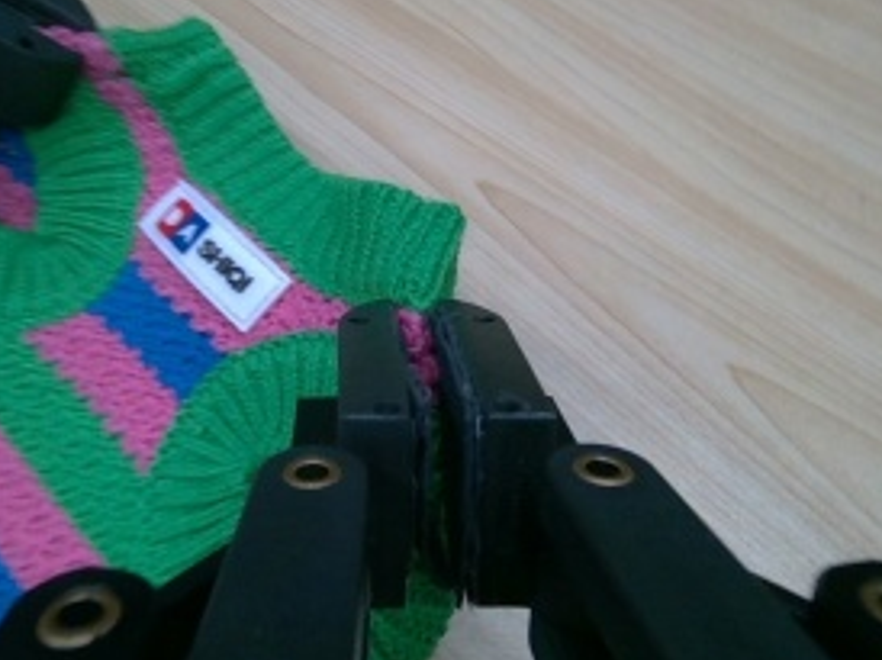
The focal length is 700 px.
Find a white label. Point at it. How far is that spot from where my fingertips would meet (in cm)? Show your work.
Where the fingertips would meet: at (414, 349), depth ~ 11.2 cm
White label: at (210, 252), depth ~ 13.9 cm
Ahead = object depth - fingertip depth = 13.9 - 11.2 = 2.7 cm
Right of the fingertips ~ -3.8 cm
Down from the fingertips ~ -1.8 cm
Straight-line distance = sqrt(ahead**2 + right**2 + down**2) = sqrt(2.7**2 + (-3.8)**2 + (-1.8)**2) = 5.0 cm
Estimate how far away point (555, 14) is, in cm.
22.8
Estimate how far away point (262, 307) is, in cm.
12.9
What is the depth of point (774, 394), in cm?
15.6
